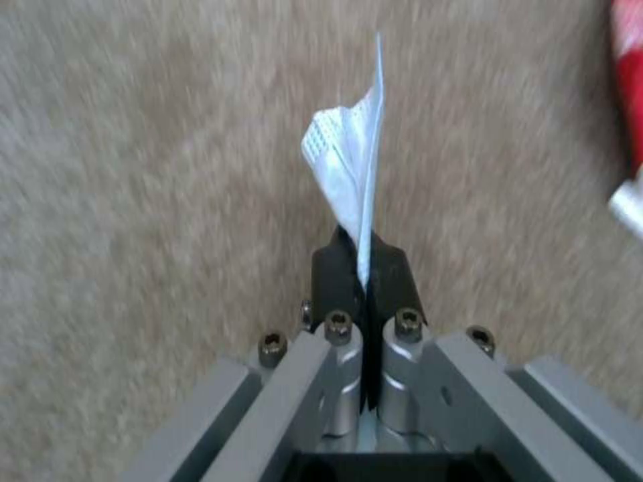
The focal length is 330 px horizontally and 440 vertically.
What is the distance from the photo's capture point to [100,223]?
13.9 centimetres

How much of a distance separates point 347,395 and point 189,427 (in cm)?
4.2

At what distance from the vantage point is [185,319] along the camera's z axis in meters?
0.139

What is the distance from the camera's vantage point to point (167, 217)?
5.36 inches

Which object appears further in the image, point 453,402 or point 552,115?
point 552,115

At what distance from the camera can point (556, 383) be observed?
2.69 inches

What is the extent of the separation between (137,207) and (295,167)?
0.223ft

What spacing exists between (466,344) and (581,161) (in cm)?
12.7

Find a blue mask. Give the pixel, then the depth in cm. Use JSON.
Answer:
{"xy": [351, 167], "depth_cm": 12.6}

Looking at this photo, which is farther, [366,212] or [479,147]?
[479,147]

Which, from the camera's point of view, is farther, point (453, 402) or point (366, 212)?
point (366, 212)

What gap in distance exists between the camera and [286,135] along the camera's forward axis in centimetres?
14.7

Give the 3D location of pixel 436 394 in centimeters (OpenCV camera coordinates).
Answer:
(2.8, 2.8, 7.9)

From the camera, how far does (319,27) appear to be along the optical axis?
0.151m

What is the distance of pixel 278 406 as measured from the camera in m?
0.064

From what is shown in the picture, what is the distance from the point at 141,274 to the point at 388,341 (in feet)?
0.340

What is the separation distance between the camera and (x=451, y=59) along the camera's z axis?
0.155 m

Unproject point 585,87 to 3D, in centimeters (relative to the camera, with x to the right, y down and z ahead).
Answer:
(12.7, -5.6, 15.8)
